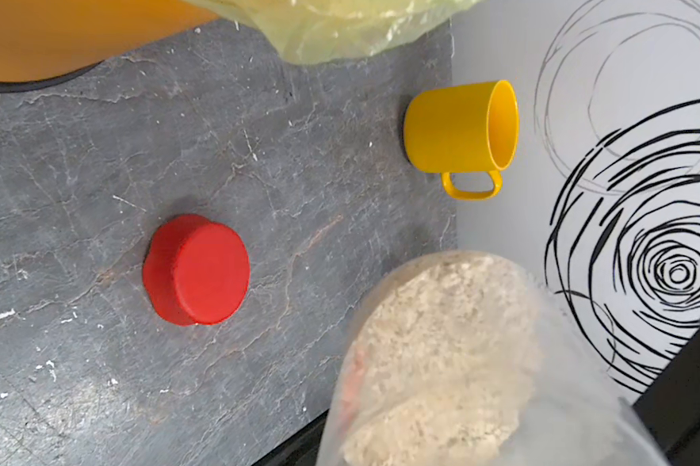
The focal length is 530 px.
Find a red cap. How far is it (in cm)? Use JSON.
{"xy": [195, 273], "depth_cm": 34.4}
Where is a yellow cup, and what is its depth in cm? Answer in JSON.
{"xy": [460, 122], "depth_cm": 51.6}
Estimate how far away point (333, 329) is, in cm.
50.8
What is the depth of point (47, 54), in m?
0.222
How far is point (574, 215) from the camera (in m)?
0.650
